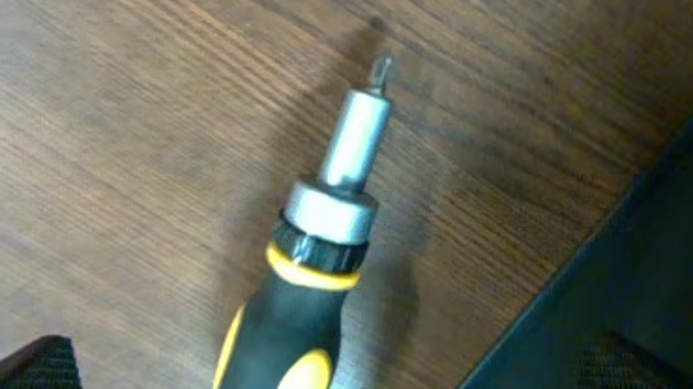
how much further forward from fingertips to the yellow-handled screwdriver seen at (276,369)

40 mm

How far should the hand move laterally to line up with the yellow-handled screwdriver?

13 mm left

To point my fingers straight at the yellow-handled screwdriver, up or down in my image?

down

